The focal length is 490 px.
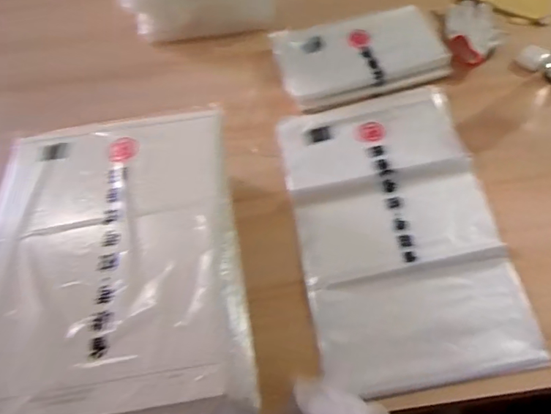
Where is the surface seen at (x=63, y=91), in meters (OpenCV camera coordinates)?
(-0.502, -0.277, 1.263)

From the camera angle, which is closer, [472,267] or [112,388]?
[112,388]

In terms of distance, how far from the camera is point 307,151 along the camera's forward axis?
82.6cm

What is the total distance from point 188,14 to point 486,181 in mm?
656

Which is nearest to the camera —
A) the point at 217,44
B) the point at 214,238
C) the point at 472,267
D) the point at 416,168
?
the point at 214,238

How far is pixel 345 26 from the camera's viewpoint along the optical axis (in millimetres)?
960

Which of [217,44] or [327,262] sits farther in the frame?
[217,44]

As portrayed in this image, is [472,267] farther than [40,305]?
Yes

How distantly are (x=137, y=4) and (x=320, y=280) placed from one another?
0.689 metres

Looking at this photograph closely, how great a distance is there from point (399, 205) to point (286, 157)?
0.208 m

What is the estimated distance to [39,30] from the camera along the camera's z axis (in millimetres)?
1195

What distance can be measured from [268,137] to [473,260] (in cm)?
41.7

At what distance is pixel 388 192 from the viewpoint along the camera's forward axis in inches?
29.75

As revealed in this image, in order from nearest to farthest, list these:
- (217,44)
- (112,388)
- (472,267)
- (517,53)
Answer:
1. (112,388)
2. (472,267)
3. (517,53)
4. (217,44)

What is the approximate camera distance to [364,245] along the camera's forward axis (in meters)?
0.712

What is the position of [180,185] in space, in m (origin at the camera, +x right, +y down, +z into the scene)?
(-0.113, -0.027, 0.620)

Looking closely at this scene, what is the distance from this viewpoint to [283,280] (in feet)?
2.281

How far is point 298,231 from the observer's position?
737 mm

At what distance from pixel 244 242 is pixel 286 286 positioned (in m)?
0.087

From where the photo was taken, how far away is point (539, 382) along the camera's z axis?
1.824ft

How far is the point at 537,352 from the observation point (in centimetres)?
57.6

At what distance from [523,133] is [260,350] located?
547 millimetres

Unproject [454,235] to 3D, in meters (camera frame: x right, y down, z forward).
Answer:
(0.265, 0.042, 0.691)
